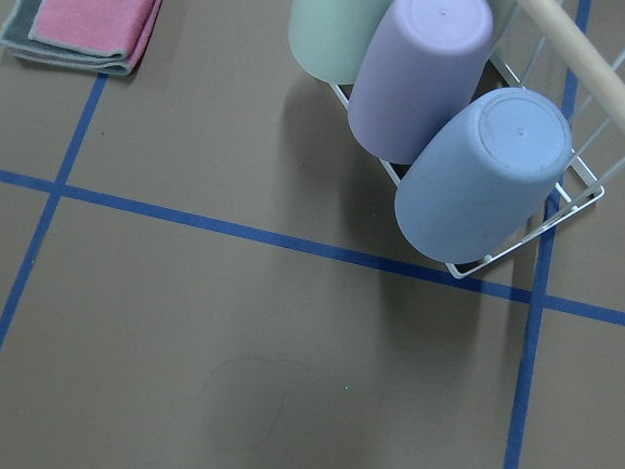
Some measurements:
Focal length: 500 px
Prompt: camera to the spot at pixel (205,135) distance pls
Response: 17.0 inches

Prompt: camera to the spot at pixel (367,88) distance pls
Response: 12.2 inches

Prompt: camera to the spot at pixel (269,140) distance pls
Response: 16.8 inches

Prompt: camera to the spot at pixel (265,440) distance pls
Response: 14.4 inches

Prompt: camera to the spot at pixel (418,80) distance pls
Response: 10.8 inches

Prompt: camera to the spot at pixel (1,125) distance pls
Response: 17.7 inches

